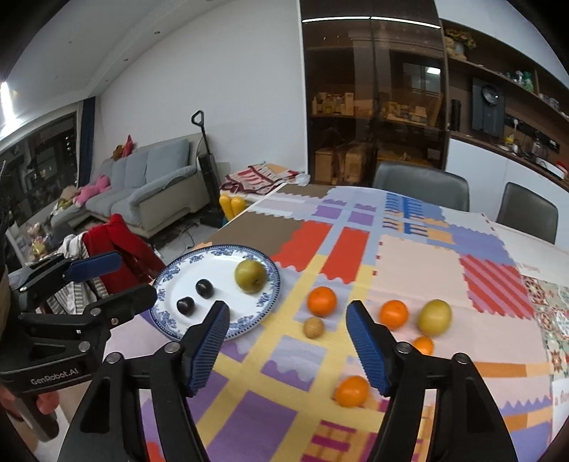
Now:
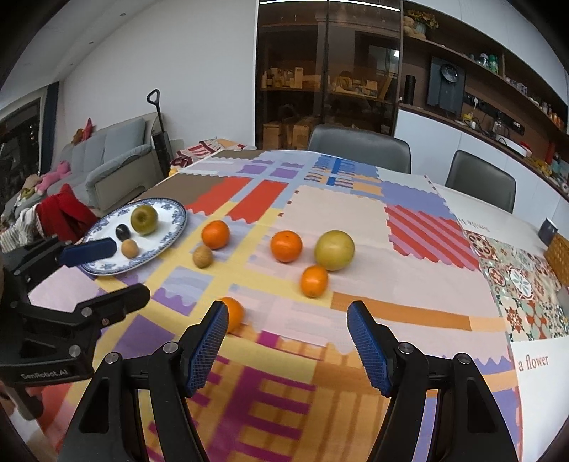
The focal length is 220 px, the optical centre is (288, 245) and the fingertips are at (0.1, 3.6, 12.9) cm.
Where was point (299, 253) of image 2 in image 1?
[405, 321]
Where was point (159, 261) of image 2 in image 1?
[260, 329]
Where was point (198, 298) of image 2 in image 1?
[316, 373]
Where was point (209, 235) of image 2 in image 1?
[320, 305]
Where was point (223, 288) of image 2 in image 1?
[339, 361]
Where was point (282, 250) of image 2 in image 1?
[394, 321]
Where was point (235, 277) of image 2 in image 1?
[348, 348]
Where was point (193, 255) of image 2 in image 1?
[304, 325]
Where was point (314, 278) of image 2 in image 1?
[424, 349]
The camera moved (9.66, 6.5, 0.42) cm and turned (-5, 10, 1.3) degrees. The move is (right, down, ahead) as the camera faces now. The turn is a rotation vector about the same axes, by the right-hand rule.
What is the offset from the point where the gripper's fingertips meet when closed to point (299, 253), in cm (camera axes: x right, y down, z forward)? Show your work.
In image 1: (405, 321)
Lens distortion: too large to triangulate
Depth ≈ 27.0 cm
Right of the camera = (x - centre x) * depth / focal length = (299 - 288) * 27.0 / 220 = 1.4 cm
Down from the camera = (y - centre y) * depth / focal length = (253 - 245) * 27.0 / 220 = 1.0 cm
From the fingertips = (right, down, depth) - fingertips = (1.4, 1.0, 27.0) - (0.1, 3.6, 12.9) = (1.3, -2.6, 14.1) cm
Between the fingers? no
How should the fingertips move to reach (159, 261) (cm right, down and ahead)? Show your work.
In image 1: (260, 329)
Lens distortion: too large to triangulate
Depth ≈ 26.9 cm
Right of the camera ≈ -17.9 cm
Down from the camera ≈ 2.3 cm
From the fingertips = (right, down, depth) - fingertips = (-17.9, 2.3, 26.9) - (0.1, 3.6, 12.9) = (-18.0, -1.3, 14.0) cm
Between the fingers? no
